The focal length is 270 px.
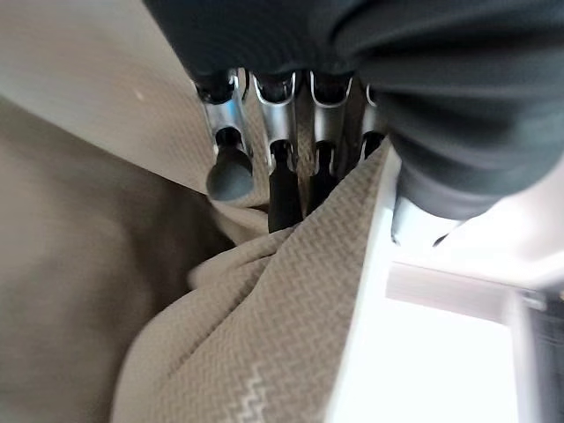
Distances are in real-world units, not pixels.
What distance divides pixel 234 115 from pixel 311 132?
1.27 inches

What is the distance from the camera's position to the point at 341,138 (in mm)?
112

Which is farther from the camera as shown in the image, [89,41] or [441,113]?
[89,41]

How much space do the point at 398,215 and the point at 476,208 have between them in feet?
0.063

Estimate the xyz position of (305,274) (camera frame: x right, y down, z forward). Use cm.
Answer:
(0.5, 1.3, 7.8)

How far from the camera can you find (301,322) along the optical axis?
0.235 ft

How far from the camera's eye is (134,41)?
117 mm

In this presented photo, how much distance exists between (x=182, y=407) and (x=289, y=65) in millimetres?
96

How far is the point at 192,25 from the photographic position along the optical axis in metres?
0.060

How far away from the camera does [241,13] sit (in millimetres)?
55

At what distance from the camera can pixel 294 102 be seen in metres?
0.106

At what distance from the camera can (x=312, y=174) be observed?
0.396 ft

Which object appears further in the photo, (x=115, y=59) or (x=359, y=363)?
(x=115, y=59)

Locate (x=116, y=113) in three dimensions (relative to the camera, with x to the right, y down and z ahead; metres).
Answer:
(-0.083, -0.056, 0.135)

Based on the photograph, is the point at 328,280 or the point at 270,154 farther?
the point at 270,154

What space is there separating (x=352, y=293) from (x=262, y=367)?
29mm

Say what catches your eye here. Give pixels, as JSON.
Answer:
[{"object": "beige zigzag-textured underside", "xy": [291, 335]}]

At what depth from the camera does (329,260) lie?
7.8 cm
